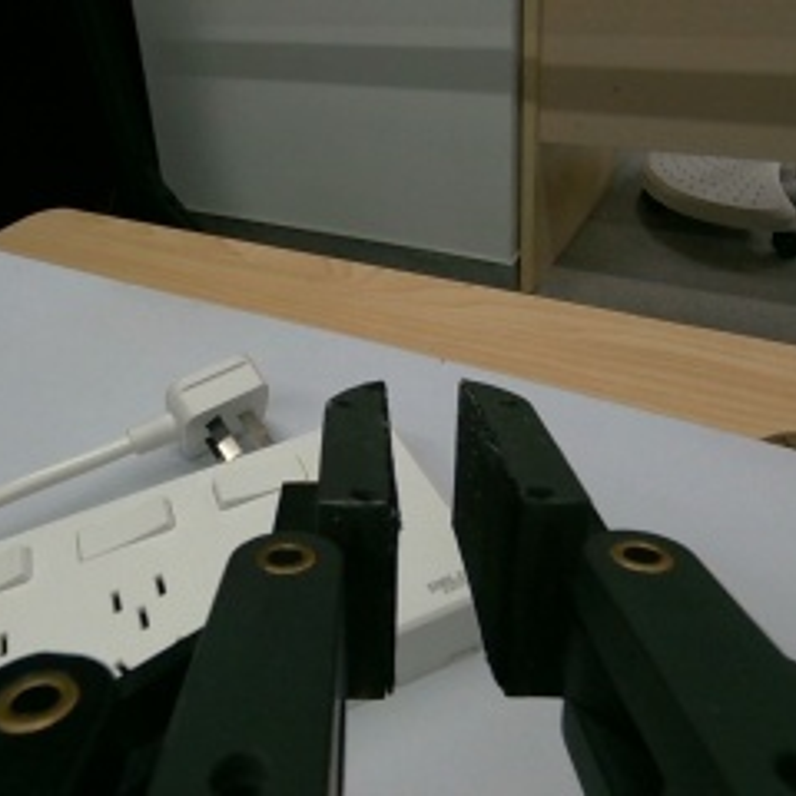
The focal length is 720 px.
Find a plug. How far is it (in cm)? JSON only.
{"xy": [217, 399], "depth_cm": 26.0}
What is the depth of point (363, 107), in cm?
141.7
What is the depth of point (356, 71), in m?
1.381
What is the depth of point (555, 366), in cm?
33.9
